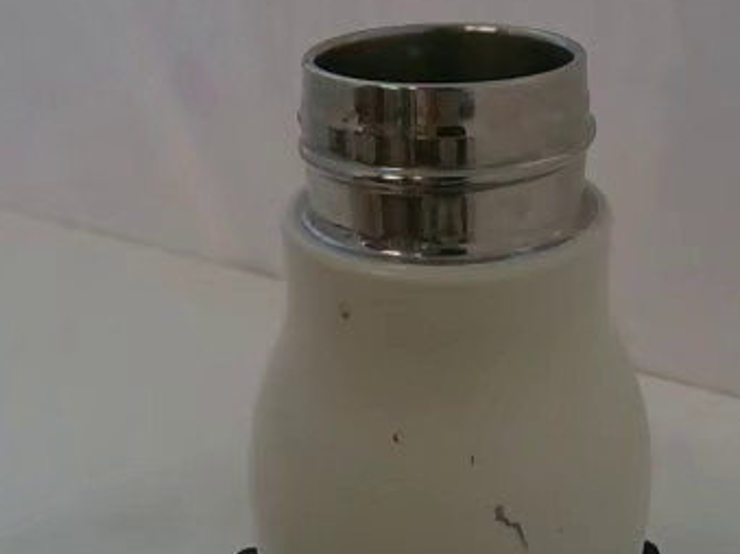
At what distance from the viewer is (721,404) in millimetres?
418

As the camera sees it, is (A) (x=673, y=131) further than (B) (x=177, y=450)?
No

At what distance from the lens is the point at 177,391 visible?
0.454m

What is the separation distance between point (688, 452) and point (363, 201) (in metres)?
0.323

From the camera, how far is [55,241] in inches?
25.16

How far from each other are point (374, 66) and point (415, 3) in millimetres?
289

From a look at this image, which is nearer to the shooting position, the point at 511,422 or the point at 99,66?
the point at 511,422

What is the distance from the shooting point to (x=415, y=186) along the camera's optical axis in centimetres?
11.0

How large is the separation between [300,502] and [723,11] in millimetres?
293

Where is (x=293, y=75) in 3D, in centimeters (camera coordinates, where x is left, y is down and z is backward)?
(4.1, -10.9, -46.9)

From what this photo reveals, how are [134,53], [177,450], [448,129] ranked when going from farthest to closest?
[134,53] → [177,450] → [448,129]

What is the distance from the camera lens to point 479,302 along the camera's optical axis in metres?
0.113

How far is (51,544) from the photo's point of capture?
0.356 metres

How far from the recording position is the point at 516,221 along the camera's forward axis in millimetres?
113

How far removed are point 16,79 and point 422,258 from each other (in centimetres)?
55.5

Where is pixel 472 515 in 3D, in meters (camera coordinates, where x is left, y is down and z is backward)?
(-0.015, 0.034, -0.122)

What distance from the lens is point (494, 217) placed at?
0.368ft

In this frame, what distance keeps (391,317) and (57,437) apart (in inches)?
13.82

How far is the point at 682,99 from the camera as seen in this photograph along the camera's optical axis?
14.29 inches

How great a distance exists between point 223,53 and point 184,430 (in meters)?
0.211

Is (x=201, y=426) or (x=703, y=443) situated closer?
(x=703, y=443)

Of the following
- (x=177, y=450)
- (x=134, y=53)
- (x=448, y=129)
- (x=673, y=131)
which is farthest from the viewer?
(x=134, y=53)

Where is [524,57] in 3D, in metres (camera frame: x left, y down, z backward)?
(-0.025, -0.036, -0.139)
